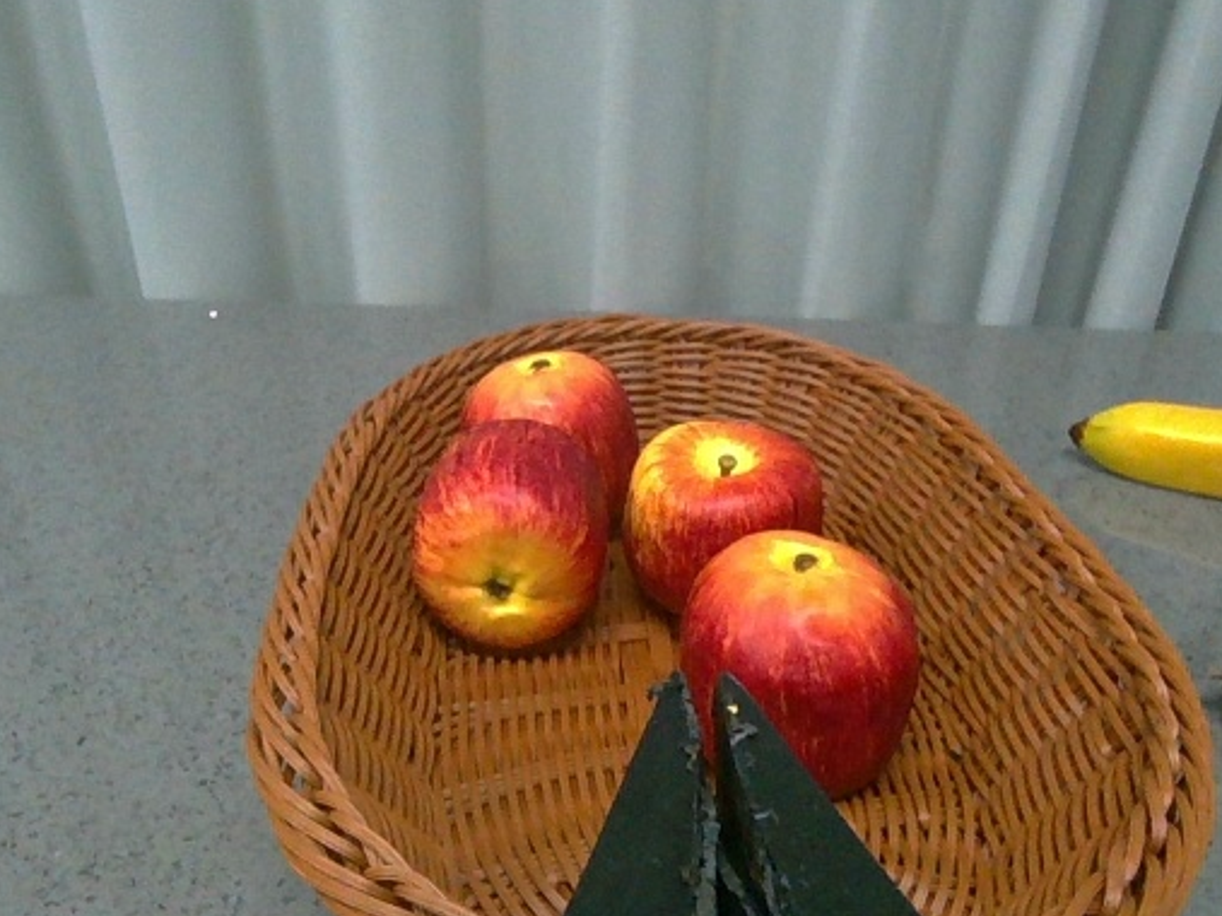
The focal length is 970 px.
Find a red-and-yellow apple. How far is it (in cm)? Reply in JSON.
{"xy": [796, 615], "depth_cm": 25.1}
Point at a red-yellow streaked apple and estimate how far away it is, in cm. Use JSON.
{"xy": [709, 483], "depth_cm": 31.8}
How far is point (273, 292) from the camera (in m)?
0.70
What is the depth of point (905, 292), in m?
0.67
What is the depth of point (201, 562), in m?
0.39
